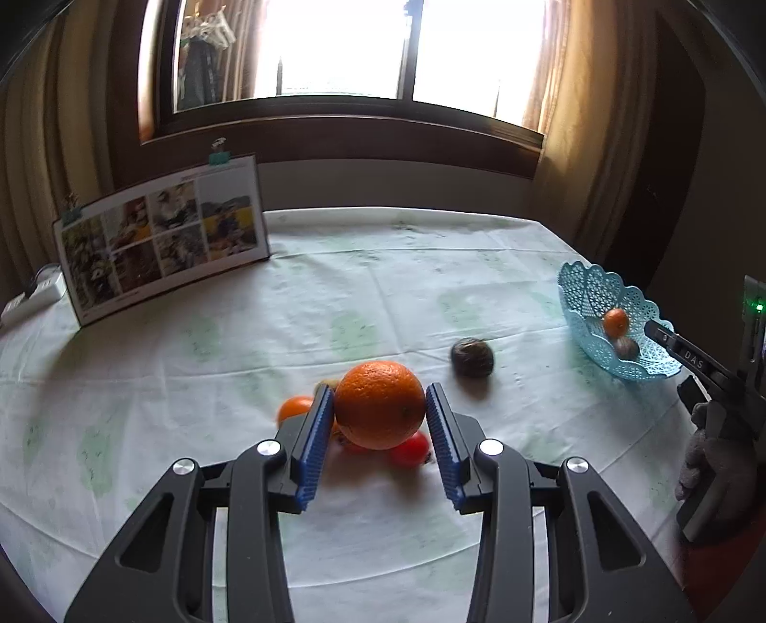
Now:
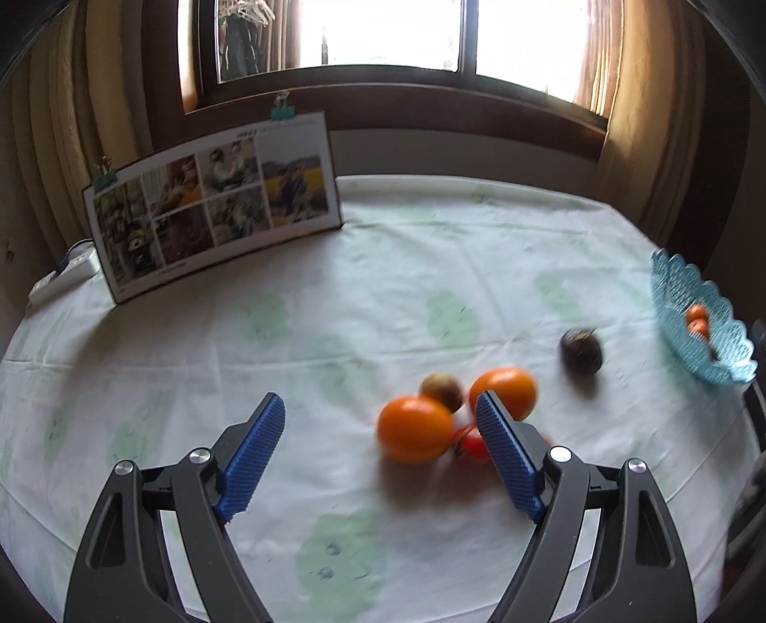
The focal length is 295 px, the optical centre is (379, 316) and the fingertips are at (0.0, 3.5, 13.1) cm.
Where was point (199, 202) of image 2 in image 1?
[149, 239]
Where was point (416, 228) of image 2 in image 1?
[334, 257]
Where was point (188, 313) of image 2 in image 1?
[141, 334]
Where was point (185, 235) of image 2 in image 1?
[138, 267]
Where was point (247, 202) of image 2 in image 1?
[188, 238]
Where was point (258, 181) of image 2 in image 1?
[198, 220]
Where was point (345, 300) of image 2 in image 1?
[265, 322]
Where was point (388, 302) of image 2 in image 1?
[301, 323]
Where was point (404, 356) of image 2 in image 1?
[308, 367]
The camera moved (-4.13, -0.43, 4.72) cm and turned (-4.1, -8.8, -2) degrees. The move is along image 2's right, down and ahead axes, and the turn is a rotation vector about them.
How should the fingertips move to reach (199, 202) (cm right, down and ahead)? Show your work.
Same point in image 1: (149, 239)
Lens distortion: too large to triangulate
Depth by eye ~ 25.0 cm
Right of the camera ~ -18.7 cm
Down from the camera ~ -11.9 cm
From the fingertips = (right, down, depth) - fingertips = (-18.7, -11.9, 25.0) - (0.0, 3.5, 13.1) = (-18.7, -15.4, 11.9) cm
Between the fingers? no
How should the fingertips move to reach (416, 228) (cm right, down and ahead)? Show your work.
Same point in image 1: (334, 257)
Lens distortion: too large to triangulate
Depth by eye ~ 33.3 cm
Right of the camera ~ 4.4 cm
Down from the camera ~ -10.3 cm
From the fingertips = (right, down, depth) - fingertips = (4.4, -10.3, 33.3) - (0.0, 3.5, 13.1) = (4.4, -13.8, 20.2) cm
Between the fingers? no
